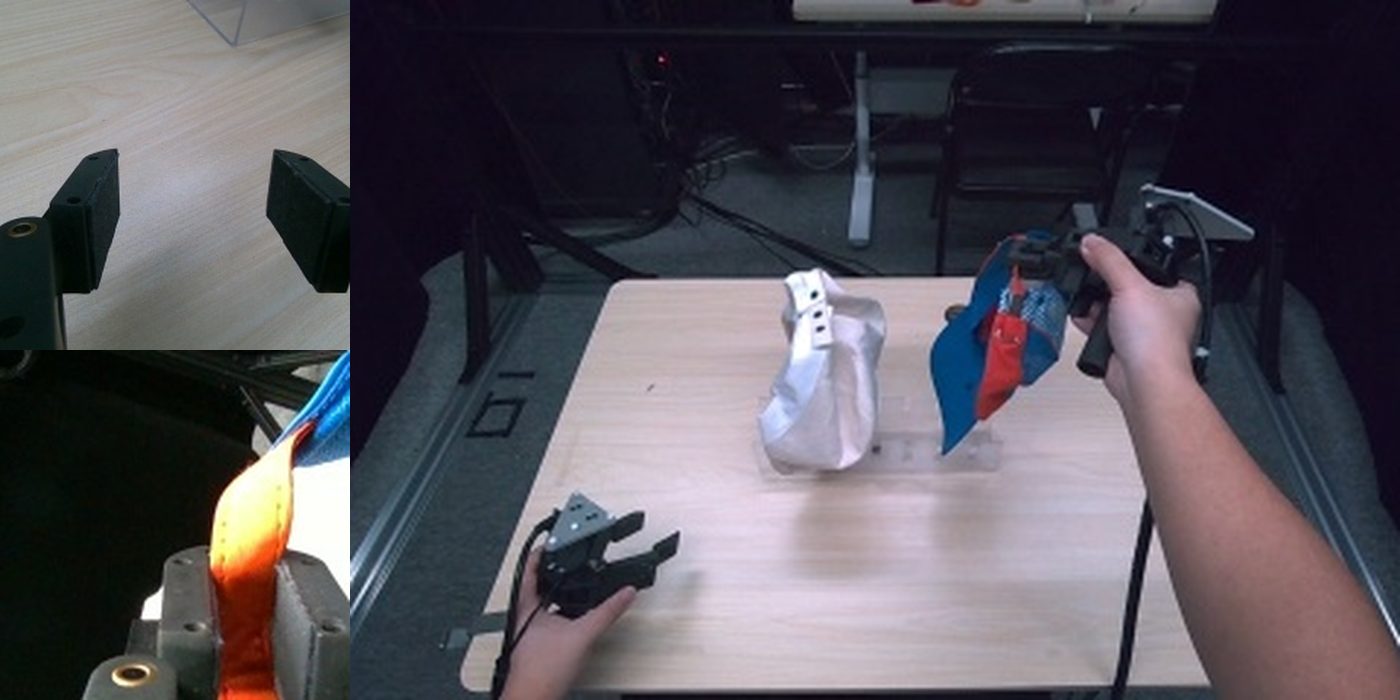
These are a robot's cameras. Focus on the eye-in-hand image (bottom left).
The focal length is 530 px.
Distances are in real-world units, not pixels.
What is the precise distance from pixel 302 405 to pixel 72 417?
70.3cm

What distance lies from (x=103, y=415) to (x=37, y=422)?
19.0 centimetres

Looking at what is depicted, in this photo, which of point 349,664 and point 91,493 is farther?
point 91,493

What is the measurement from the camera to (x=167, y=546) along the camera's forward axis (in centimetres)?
148.2

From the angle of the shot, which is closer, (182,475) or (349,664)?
(349,664)

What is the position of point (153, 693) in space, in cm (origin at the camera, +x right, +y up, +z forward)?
(-0.3, -2.3, 7.0)

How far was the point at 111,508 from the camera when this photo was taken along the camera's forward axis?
4.743 feet

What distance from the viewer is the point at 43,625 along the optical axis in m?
1.27

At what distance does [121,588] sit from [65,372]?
61.9 centimetres

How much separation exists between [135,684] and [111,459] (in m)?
1.44

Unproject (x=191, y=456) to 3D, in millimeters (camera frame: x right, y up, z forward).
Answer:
(53, 204, 1614)

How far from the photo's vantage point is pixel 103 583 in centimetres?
137.1

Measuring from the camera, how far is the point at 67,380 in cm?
150.4

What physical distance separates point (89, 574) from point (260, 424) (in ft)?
2.38

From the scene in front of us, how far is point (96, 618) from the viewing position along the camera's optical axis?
4.381ft

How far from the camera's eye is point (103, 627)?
4.383 ft

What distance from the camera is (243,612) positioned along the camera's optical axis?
4.84 inches

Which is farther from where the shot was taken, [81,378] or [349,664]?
[81,378]

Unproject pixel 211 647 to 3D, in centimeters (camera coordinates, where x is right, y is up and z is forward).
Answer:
(0.6, -1.9, 8.1)

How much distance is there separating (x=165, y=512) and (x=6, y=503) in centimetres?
43.0

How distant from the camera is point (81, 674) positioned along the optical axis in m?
1.28
